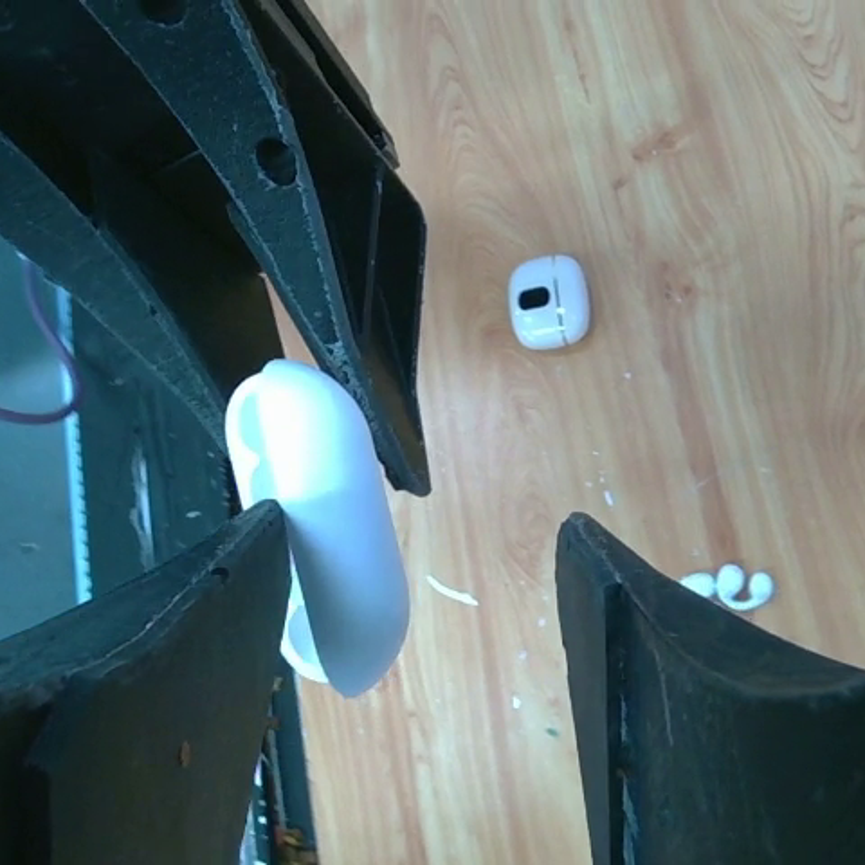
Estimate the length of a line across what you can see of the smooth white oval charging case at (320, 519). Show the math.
Physical size ~ 7.0 cm
Edge pixels: (276, 360), (367, 688)
Size in the image = sqrt((367 - 276)**2 + (688 - 360)**2) = 340 px
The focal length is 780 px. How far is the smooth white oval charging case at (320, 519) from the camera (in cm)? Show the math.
Depth = focal length * physical size / size in the image = 780 * 7.0 / 340 = 16.1 cm
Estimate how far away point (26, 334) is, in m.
0.594
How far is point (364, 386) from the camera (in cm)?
16.8
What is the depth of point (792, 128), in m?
0.432
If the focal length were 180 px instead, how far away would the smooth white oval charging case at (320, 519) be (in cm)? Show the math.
Depth = focal length * physical size / size in the image = 180 * 7.0 / 340 = 3.7 cm
